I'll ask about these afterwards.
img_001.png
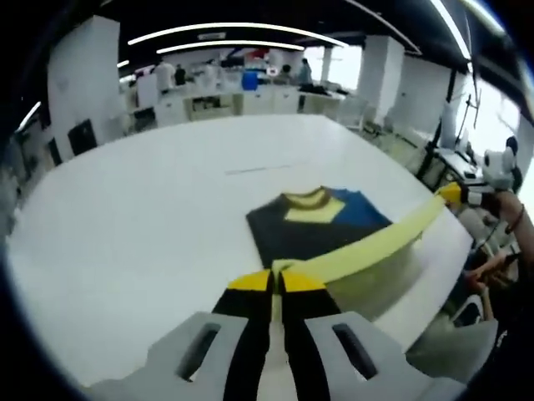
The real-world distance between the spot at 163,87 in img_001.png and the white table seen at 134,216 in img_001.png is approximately 3.99m.
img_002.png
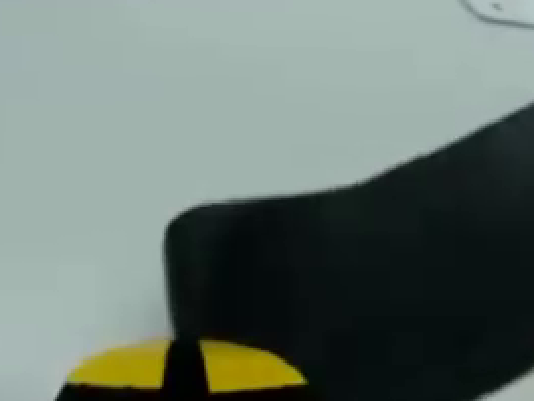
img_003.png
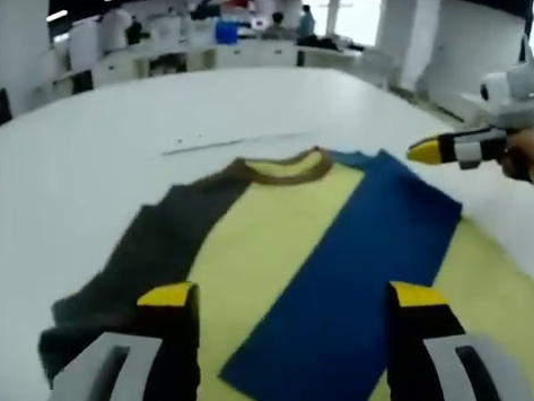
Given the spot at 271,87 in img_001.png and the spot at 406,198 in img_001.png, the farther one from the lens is the spot at 271,87 in img_001.png.
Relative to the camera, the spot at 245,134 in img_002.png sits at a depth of 0.22m.
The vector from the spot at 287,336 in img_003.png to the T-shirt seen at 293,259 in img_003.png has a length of 0.07m.
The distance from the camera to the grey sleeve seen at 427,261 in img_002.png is 0.16m.
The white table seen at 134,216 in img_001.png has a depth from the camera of 0.34m.
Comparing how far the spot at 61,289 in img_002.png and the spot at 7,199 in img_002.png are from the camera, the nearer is the spot at 61,289 in img_002.png.
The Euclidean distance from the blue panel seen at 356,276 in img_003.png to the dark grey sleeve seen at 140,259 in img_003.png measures 0.18m.
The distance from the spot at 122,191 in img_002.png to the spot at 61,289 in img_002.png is 0.06m.
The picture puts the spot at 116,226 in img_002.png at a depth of 0.18m.
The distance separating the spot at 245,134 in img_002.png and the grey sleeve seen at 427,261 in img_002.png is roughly 0.11m.
